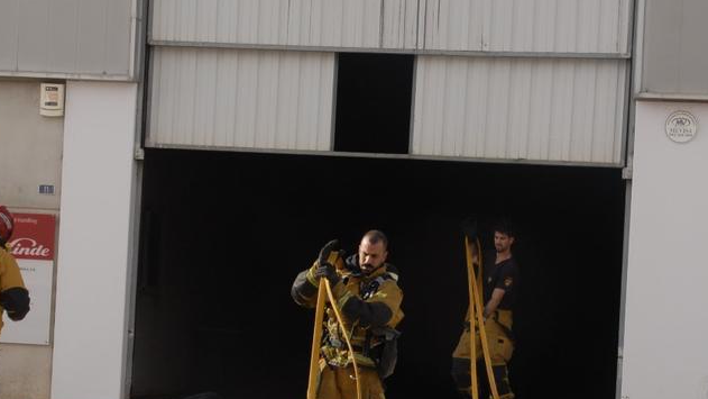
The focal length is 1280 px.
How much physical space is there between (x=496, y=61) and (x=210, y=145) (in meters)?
3.15

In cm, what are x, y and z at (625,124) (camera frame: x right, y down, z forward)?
(273, -76, 1277)

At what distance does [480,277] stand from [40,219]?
565 cm

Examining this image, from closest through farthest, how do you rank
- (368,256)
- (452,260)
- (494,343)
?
(368,256), (494,343), (452,260)

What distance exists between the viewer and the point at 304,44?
13.5 meters

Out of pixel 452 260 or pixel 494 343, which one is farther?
pixel 452 260

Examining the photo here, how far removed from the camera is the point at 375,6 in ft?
43.7

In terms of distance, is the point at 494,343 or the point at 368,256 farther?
the point at 494,343

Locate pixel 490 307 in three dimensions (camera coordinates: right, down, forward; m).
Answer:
(1.35, 1.06, 12.59)

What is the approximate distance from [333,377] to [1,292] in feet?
8.78

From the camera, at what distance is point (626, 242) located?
41.1ft

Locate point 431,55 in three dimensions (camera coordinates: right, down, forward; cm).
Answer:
(80, -148, 1323)

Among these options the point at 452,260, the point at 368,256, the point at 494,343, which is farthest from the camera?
the point at 452,260

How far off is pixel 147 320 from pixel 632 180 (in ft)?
19.9

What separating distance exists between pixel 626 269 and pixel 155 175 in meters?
5.62

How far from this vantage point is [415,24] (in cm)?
1322

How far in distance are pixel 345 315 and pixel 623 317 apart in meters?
5.63

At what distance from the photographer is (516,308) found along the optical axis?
2665 cm

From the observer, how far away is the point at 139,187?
13741mm

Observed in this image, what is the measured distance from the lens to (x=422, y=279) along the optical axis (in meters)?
25.7

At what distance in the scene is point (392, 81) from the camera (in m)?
17.6

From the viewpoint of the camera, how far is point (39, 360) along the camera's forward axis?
13.5 metres
